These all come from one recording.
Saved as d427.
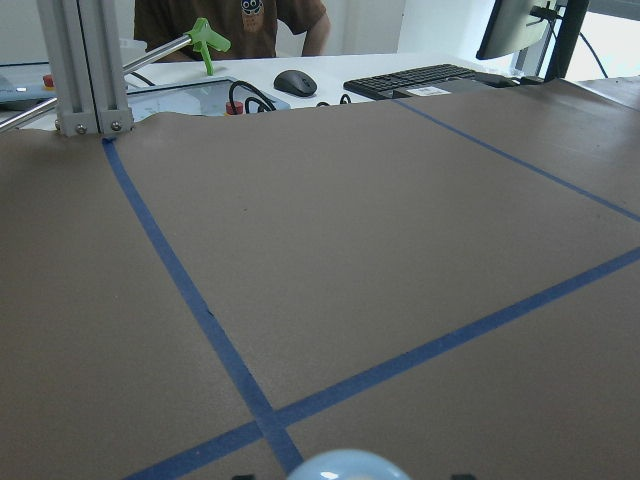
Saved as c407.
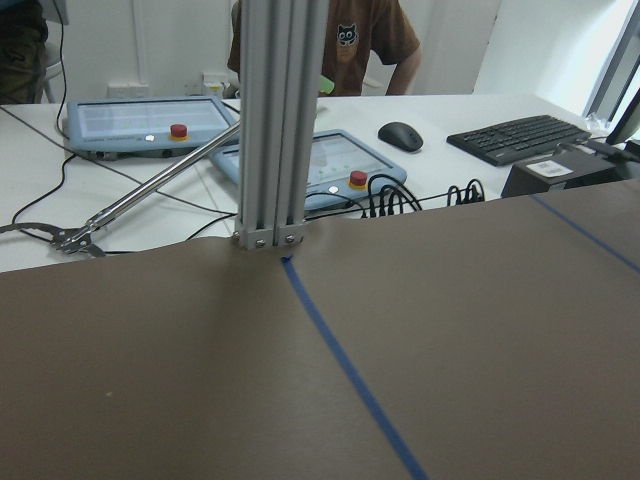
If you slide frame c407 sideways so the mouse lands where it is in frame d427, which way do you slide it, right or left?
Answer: Left.
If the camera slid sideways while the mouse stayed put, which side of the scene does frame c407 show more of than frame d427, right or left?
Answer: Left.
